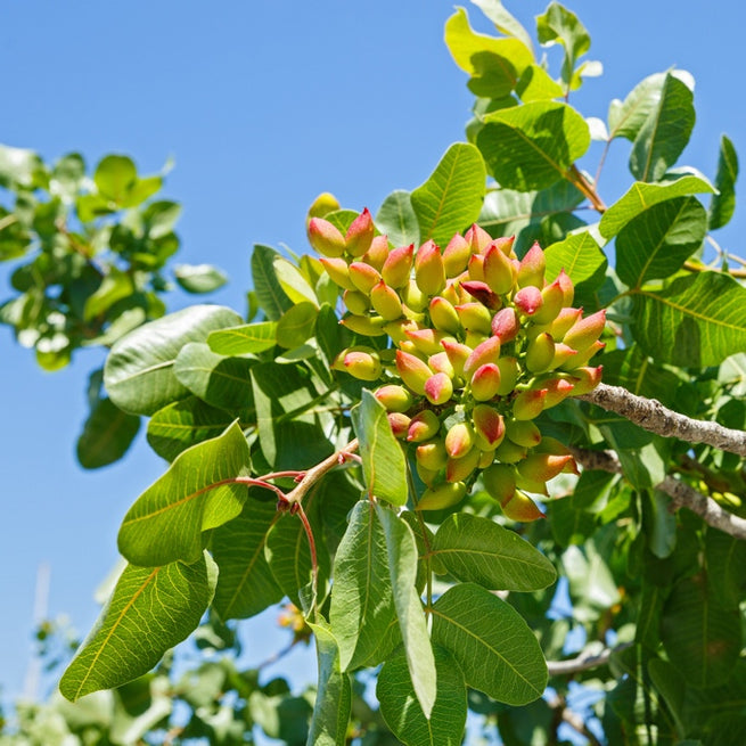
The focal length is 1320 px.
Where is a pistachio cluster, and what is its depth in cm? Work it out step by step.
Location: (464, 355)
Endpoints: (361, 214), (552, 476)
Apparent size = sqrt((552 - 361)^2 + (476 - 214)^2) = 324 px
Physical size: about 12.9 cm
Depth = focal length * physical size / apparent size = 1320 * 12.9 / 324 = 52.6 cm
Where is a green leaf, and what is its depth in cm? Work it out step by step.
Location: (410, 607)
Endpoints: (387, 509), (428, 716)
Apparent size = sqrt((428 - 387)^2 + (716 - 509)^2) = 211 px
Physical size: about 7.1 cm
Depth = focal length * physical size / apparent size = 1320 * 7.1 / 211 = 44.4 cm
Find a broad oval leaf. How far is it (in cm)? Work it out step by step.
Location: (140, 624)
Endpoints: (64, 695), (211, 559)
Apparent size = sqrt((211 - 64)^2 + (695 - 559)^2) = 200 px
Physical size: about 7.8 cm
Depth = focal length * physical size / apparent size = 1320 * 7.8 / 200 = 51.5 cm
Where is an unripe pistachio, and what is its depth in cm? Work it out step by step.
Location: (429, 269)
Endpoints: (427, 242), (432, 295)
Apparent size = sqrt((432 - 427)^2 + (295 - 242)^2) = 53 px
Physical size: about 2.2 cm
Depth = focal length * physical size / apparent size = 1320 * 2.2 / 53 = 54.8 cm
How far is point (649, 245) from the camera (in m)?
0.642
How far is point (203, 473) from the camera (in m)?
0.499
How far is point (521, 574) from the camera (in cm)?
51.8
